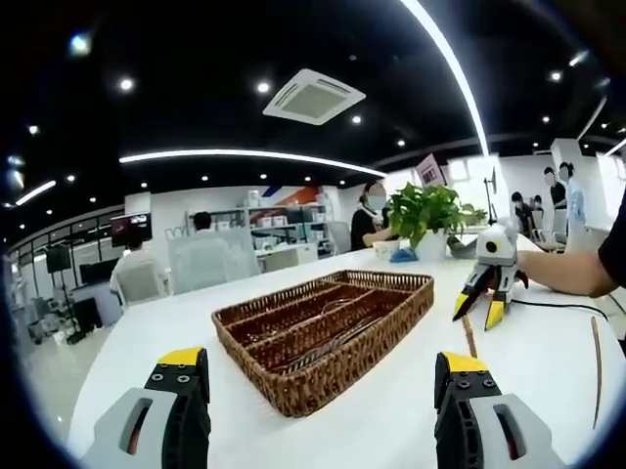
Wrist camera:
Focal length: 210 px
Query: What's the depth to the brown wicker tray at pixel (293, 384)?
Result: 142 mm
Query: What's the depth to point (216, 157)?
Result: 3572 mm
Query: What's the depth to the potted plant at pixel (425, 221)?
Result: 678 mm
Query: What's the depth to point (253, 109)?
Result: 2289 mm
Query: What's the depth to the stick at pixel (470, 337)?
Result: 211 mm
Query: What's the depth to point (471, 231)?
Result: 3046 mm
